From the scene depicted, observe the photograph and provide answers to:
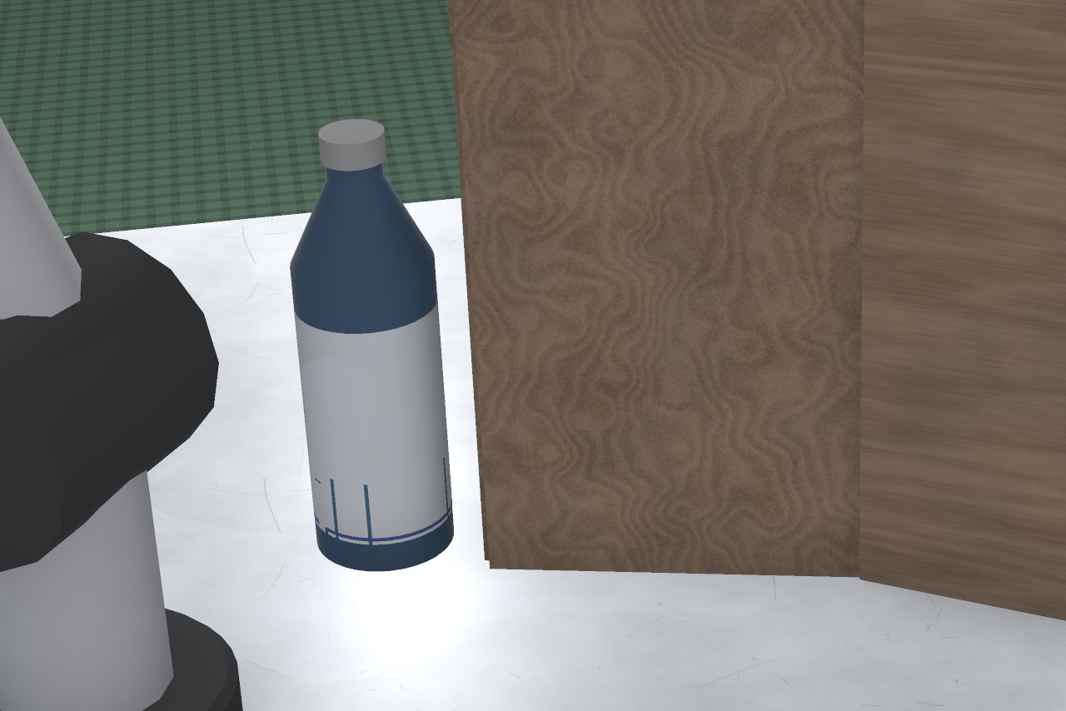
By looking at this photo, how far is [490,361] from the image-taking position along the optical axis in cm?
120.6

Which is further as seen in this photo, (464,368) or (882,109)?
(464,368)

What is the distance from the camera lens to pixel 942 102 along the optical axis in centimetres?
110.5

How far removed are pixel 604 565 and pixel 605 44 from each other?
261mm

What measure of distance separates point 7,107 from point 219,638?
2694 millimetres

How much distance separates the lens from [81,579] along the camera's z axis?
1062 millimetres

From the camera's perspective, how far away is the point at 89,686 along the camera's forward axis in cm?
108.3

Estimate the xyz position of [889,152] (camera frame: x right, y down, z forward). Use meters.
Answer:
(0.152, -0.086, 1.126)

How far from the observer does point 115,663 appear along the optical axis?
108.5 cm

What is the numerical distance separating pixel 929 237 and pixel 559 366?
7.13 inches

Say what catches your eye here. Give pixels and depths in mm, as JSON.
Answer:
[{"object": "bottle", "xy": [371, 365], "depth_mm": 1210}]

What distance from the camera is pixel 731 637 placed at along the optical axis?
1195 mm

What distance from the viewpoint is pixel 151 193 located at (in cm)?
343.2

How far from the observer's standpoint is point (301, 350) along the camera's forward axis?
1.229 metres

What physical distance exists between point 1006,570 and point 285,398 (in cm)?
42.4

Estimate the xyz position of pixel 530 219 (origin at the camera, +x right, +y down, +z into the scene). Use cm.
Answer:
(-0.1, -6.0, 117.1)

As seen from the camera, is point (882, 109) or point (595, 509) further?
point (595, 509)

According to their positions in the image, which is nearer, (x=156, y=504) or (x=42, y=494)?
(x=42, y=494)
